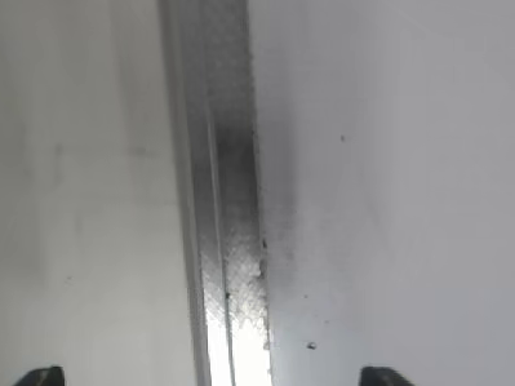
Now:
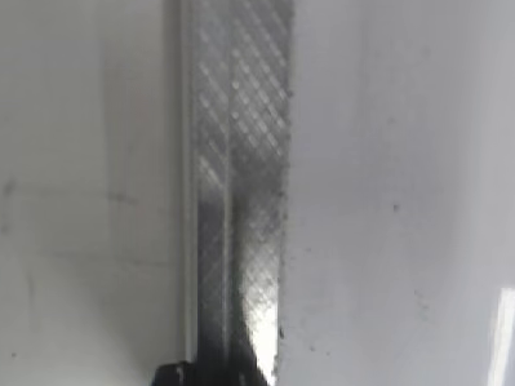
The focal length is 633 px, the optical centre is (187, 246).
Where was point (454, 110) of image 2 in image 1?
[381, 76]
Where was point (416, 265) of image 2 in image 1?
[365, 196]
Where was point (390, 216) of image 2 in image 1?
[339, 158]
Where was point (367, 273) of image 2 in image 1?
[326, 203]
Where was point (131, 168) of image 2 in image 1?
[143, 132]
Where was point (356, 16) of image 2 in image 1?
[297, 11]
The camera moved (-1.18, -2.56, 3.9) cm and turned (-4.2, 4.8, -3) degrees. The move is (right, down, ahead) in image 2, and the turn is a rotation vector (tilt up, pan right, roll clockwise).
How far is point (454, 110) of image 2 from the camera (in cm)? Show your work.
Match in image 1: (381, 76)
Lens distortion: small
Corrected for the turn = (381, 76) rotated by (4.2, -4.8, 3) degrees = (338, 39)
Parallax in x = 338 - 454 = -116 px
Pixels from centre = 338 - 187 = 151 px
Depth = (focal length * move right - pixels from centre * move ahead) / parallax = (633 * (-1.18) - 151 * 3.9) / (-116) = (-746.94 - 588.9) / (-116) = -1335.84 / (-116) = 11.5 cm
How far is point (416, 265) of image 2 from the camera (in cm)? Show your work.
Match in image 1: (365, 196)
Lens distortion: small
Corrected for the turn = (365, 196) rotated by (4.2, -4.8, 3) degrees = (314, 158)
Parallax in y = 158 - 265 = -107 px
Pixels from centre = 158 - 246 = -88 px
Depth = (focal length * move down - pixels from centre * move ahead) / parallax = (633 * (-2.56) - (-88) * 3.9) / (-107) = (-1620.48 - (-343.2)) / (-107) = -1277.28 / (-107) = 11.9 cm
